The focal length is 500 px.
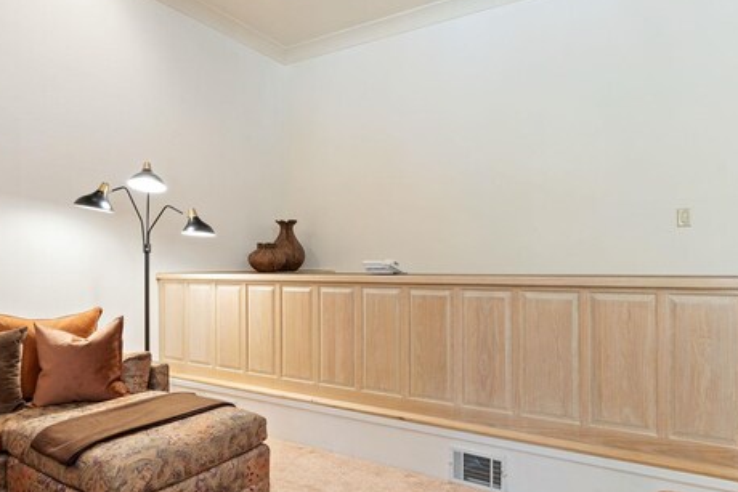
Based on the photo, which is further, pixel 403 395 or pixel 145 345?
pixel 145 345

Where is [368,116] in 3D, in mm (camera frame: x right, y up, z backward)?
(0, 1151, -4480)

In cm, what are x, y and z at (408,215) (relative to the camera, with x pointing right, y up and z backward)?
(34, 25, -421)

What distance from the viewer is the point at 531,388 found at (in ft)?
7.98

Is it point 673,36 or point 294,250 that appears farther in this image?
point 294,250

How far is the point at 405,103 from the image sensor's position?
428cm

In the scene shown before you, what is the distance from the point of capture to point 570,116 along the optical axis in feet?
11.6

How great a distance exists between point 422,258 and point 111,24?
2836mm

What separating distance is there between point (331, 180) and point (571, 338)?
2886 millimetres

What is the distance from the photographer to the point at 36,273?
3.14 metres

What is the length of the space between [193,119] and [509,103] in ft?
8.30

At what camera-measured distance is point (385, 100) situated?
4.39m

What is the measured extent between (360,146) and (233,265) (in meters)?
1.56

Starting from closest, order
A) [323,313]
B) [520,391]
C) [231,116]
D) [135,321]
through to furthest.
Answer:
1. [520,391]
2. [323,313]
3. [135,321]
4. [231,116]

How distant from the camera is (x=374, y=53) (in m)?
4.47

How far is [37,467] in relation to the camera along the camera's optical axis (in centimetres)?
203

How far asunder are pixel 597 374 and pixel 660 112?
1948 mm

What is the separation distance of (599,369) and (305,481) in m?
1.61

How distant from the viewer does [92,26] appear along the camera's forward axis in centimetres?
352

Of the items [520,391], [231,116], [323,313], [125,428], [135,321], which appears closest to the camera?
[125,428]

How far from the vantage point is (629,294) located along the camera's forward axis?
2.22 meters

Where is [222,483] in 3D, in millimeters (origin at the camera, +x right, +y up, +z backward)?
(-632, -1028, -2115)

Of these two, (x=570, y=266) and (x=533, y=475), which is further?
(x=570, y=266)
